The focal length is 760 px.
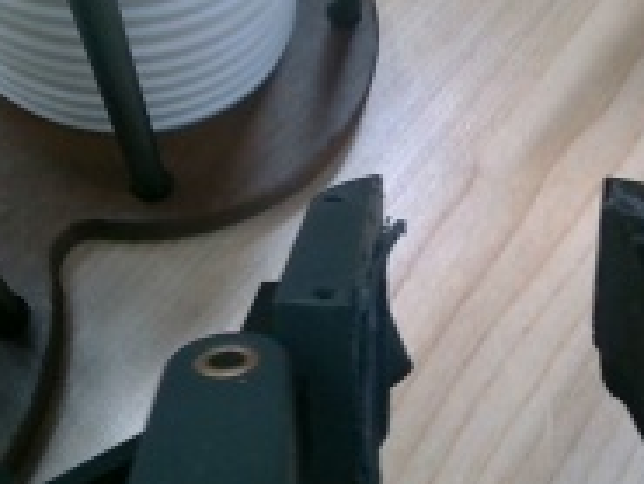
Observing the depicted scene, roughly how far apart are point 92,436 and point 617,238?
10.8 cm

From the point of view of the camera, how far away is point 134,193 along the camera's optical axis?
6.30 inches

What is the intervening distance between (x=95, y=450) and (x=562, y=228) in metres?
0.12

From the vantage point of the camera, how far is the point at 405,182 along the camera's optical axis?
183 mm

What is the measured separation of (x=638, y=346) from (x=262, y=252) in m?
0.10

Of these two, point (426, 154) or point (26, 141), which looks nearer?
point (26, 141)

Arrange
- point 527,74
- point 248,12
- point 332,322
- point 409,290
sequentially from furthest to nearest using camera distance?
1. point 527,74
2. point 409,290
3. point 248,12
4. point 332,322

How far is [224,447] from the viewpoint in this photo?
0.06 metres

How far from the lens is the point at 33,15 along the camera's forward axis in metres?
0.13

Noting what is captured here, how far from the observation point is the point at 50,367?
0.15 meters

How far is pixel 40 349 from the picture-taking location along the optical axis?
0.486ft

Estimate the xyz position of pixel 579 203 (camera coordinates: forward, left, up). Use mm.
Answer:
(186, -66, 10)

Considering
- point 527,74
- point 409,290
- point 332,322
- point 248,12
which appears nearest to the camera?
point 332,322

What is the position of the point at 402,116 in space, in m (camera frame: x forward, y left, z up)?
(0.190, -0.021, 0.032)

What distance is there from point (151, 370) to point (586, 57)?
0.14 m

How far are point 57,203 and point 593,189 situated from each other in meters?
0.13

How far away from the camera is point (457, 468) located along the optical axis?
156 millimetres

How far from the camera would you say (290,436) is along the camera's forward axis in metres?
0.07

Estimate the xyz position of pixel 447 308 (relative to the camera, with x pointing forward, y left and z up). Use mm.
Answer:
(170, -29, -15)

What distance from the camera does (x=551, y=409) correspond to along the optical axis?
16.3 cm

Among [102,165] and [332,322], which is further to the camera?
[102,165]

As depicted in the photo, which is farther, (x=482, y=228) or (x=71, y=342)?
(x=482, y=228)

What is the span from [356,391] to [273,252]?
0.10m
